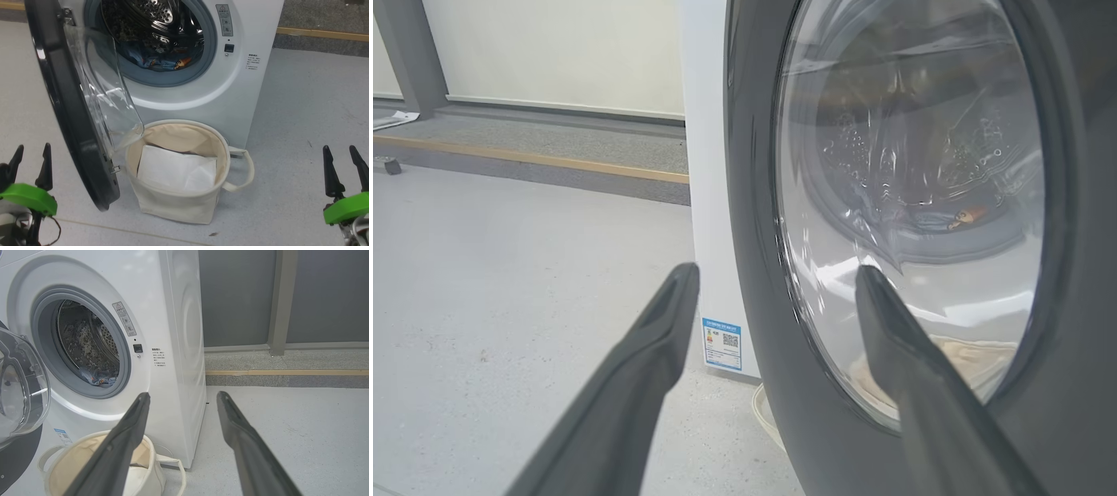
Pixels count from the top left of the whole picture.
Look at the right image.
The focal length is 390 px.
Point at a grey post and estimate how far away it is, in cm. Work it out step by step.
Position in the image: (400, 35)
Edges: (381, 40), (428, 25)
Size in the image = sqrt((428 - 381)**2 + (40 - 25)**2) = 49 px
Real size ~ 16.3 cm
Distance from the camera = focal length * real size / size in the image = 390 * 16.3 / 49 = 129.7 cm
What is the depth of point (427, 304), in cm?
87.3
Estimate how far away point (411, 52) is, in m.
1.390
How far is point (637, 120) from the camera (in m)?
1.514
